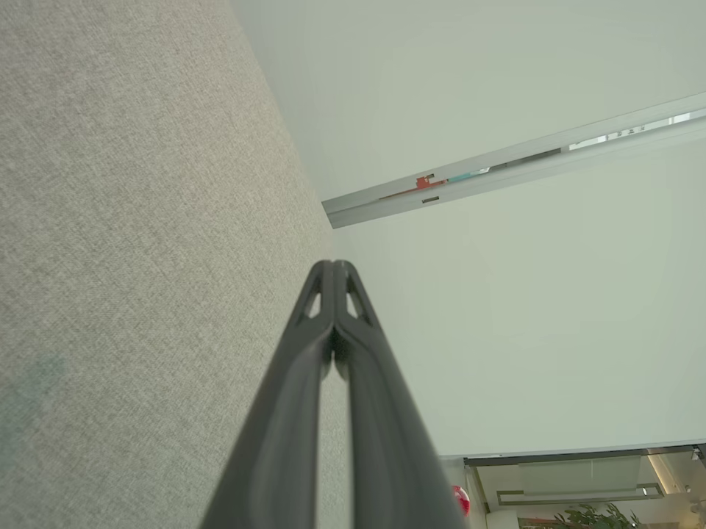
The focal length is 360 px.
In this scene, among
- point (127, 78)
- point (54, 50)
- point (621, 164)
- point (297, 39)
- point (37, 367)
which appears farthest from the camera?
point (621, 164)

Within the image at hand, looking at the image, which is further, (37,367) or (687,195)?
(687,195)

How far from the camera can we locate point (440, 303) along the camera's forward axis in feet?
3.002

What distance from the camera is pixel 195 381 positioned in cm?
19.2

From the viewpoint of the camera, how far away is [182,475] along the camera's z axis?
0.175 m

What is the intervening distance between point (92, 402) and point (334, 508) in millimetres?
245

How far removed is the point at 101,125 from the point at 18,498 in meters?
0.161

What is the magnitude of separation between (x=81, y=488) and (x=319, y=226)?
0.323 meters

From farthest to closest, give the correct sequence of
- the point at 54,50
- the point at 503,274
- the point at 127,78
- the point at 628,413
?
the point at 628,413 → the point at 503,274 → the point at 127,78 → the point at 54,50

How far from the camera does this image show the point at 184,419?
181 mm

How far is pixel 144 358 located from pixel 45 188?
8.8cm

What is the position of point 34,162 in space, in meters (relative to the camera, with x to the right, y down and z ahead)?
(-0.130, -0.042, 0.131)

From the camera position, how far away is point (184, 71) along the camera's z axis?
0.234 meters

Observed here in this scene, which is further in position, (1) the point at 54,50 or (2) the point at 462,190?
(2) the point at 462,190

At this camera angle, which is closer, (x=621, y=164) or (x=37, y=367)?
(x=37, y=367)

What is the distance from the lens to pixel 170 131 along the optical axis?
0.681 ft

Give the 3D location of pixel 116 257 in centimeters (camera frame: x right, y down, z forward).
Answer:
(-11.2, -0.3, 15.9)

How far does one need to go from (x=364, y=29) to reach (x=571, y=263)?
64.6 centimetres

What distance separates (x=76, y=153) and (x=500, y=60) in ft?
2.172

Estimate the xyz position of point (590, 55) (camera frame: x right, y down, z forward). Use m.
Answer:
(0.390, -0.343, 0.592)

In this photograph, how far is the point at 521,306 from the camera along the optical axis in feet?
2.946

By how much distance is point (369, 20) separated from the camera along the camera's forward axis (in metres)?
0.589

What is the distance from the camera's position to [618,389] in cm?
101.2
